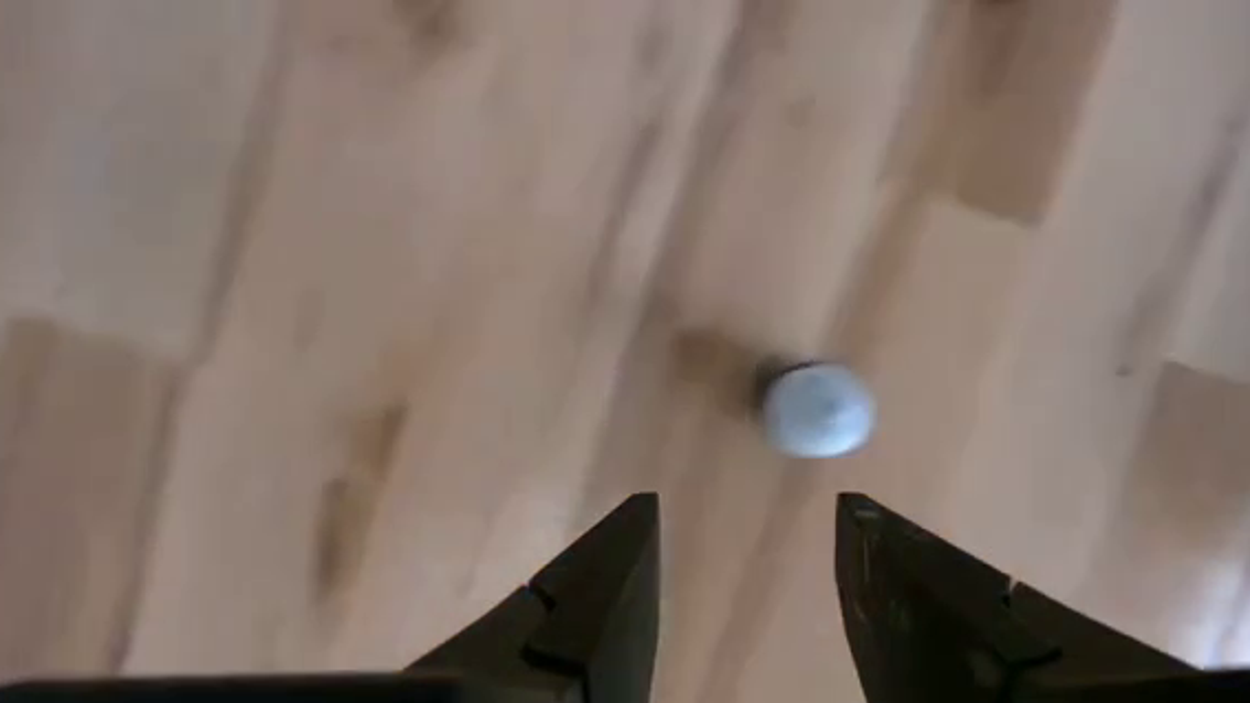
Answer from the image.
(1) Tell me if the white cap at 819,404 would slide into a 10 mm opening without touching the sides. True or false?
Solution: false
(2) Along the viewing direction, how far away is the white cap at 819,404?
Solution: about 141 mm
